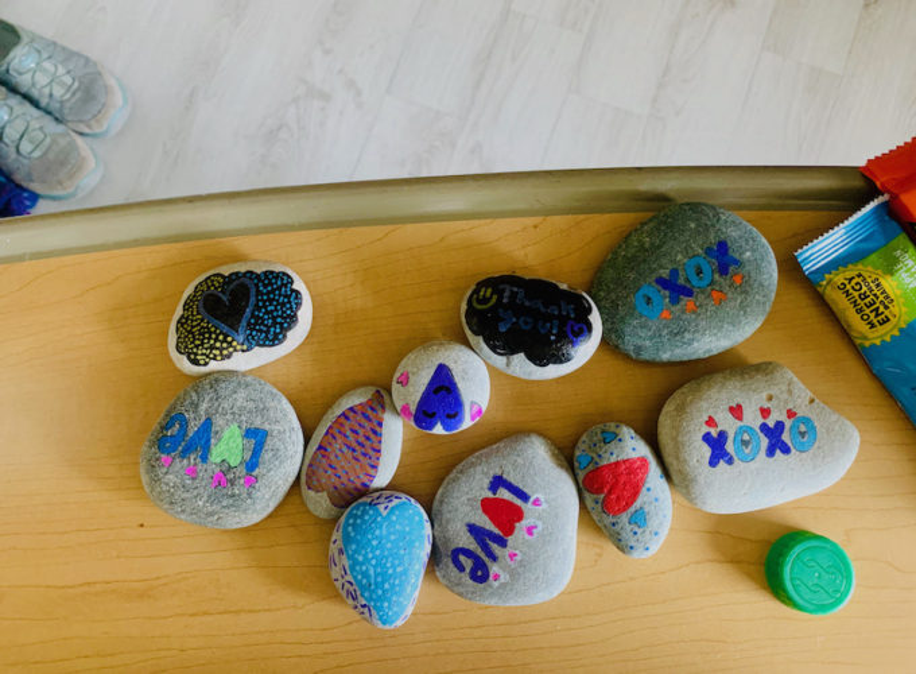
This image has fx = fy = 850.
Tell me the width of the blue painted heart at pixel (387, 556) in the real world. Report lengths in cm. Answer in a sentence. The physical width of the blue painted heart at pixel (387, 556) comes out to 3.0 cm.
Tell me the width of the red painted heart at pixel (617, 483) in the real world. Report lengths in cm. Answer in a sentence. The physical width of the red painted heart at pixel (617, 483) comes out to 2.5 cm.
Tell me the width of the green plastic cap in the real world. Report lengths in cm. Answer in a sentence. The physical width of the green plastic cap comes out to 3.6 cm.
